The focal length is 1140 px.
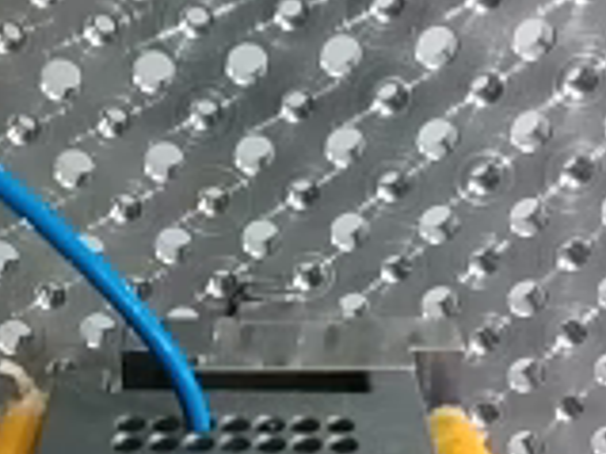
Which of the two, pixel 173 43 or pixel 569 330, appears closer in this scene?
pixel 173 43

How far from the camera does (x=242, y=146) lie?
0.828ft

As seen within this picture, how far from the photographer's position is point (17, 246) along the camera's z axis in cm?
25.7

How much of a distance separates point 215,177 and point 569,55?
80 mm

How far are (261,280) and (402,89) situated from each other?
5.4cm

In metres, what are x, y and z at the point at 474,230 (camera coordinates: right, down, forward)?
(0.039, 0.001, 0.263)

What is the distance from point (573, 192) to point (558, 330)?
0.111 ft

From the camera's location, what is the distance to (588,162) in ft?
0.848

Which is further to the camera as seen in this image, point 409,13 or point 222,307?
point 222,307

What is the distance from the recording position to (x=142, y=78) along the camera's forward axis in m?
0.245

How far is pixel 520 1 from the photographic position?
24.4 centimetres

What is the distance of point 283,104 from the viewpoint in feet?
0.819

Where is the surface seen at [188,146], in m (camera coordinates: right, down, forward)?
(-0.025, -0.018, 0.251)

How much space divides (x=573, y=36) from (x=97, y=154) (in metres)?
0.105

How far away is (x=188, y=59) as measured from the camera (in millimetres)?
245

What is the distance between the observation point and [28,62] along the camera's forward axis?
0.796 ft

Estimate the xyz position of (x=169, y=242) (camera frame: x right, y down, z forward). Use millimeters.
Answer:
(-30, 3, 261)

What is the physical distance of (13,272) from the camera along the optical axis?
10.23 inches

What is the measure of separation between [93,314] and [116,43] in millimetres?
64

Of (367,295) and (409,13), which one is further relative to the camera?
(367,295)

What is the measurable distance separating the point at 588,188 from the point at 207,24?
92 mm
